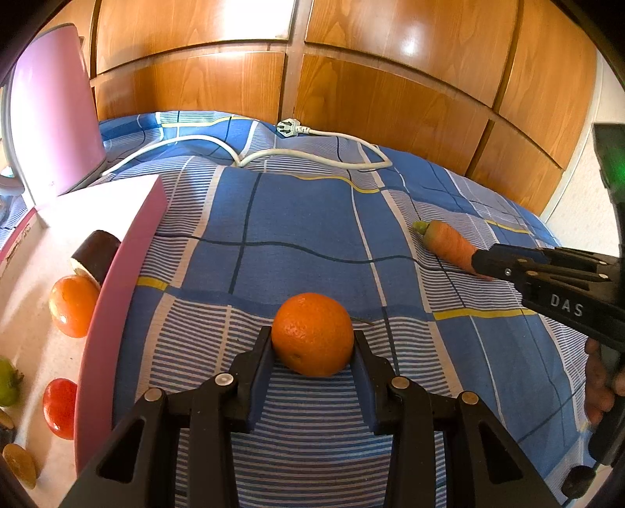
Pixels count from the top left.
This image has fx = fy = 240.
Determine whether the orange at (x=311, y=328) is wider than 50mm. No
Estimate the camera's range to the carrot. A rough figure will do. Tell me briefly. About 180mm from the camera.
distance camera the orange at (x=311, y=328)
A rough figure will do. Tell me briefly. The depth is 94mm.
